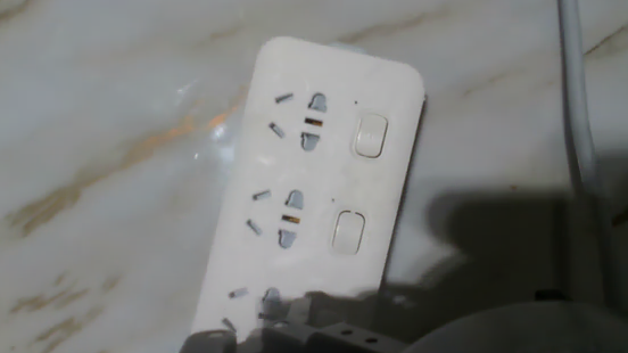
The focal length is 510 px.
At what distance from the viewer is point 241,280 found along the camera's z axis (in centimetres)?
21.7

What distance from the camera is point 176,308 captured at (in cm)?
24.8

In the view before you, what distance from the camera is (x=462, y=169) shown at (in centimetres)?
24.2

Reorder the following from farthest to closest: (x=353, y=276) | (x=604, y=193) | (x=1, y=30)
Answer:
(x=1, y=30)
(x=604, y=193)
(x=353, y=276)

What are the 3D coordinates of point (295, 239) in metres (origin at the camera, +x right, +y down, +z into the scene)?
(-0.008, 0.027, 0.217)

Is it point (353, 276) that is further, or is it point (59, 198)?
point (59, 198)

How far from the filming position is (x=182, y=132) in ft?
0.824

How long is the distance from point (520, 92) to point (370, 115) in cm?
8.0

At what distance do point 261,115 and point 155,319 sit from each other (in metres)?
0.112

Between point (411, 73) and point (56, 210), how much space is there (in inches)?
7.05

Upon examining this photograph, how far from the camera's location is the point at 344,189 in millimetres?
217

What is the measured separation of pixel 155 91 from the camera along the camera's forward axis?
25.3 centimetres

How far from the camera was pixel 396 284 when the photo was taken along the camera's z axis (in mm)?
241

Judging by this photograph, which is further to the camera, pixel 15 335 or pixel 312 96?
pixel 15 335

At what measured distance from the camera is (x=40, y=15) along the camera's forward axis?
10.14 inches

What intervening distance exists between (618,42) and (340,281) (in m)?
0.172

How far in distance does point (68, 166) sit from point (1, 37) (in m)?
0.071

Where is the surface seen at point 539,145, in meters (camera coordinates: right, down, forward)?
(0.107, -0.015, 0.240)

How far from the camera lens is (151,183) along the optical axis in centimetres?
25.1

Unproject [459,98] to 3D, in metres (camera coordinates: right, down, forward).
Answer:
(0.069, -0.037, 0.244)

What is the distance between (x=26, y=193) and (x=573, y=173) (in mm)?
261

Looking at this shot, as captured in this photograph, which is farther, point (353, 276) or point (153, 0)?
point (153, 0)

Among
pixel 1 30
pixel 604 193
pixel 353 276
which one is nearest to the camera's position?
pixel 353 276
